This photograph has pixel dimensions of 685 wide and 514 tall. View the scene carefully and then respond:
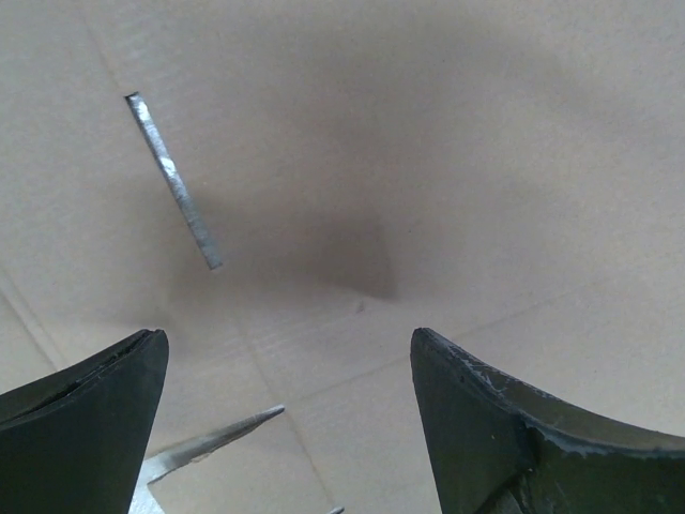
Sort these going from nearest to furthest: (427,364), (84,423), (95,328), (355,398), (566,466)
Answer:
(566,466) → (84,423) → (427,364) → (95,328) → (355,398)

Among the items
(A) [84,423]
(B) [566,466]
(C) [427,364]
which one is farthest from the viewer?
(C) [427,364]

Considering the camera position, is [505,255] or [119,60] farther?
[505,255]

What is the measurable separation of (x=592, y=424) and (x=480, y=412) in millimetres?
21

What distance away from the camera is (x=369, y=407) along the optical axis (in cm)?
18.2

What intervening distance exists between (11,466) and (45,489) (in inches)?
0.49

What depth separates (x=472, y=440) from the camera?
0.097 meters

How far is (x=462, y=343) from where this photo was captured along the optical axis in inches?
7.08

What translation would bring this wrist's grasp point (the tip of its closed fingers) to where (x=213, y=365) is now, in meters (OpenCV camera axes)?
(-0.030, 0.014, 0.019)

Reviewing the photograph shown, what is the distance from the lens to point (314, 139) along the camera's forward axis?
14.7 centimetres

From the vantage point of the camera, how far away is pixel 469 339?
18.0 cm

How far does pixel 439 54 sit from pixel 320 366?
0.115 m

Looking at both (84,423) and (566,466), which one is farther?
(84,423)

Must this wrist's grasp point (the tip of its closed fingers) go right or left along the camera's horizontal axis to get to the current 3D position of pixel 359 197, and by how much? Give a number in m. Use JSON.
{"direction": "right", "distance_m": 0.023}

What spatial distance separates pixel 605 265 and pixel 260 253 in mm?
129

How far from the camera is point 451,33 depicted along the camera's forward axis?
0.145 m

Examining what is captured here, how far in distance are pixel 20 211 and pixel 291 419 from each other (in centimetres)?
12.0

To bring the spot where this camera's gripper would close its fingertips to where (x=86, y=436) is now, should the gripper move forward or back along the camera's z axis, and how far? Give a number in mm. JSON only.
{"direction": "back", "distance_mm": 57}

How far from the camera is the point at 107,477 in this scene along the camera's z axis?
0.100 meters

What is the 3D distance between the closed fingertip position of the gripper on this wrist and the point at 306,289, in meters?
0.022

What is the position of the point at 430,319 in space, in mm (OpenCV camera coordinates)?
(33, 23, 174)

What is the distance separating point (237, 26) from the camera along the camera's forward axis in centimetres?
13.4

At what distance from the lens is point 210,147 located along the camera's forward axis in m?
0.143

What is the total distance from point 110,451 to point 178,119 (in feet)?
0.312

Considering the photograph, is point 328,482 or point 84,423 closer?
point 84,423

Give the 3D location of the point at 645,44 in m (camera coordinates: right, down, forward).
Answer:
(0.098, -0.069, 0.156)

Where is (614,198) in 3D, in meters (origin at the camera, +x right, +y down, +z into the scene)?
(0.097, -0.021, 0.171)
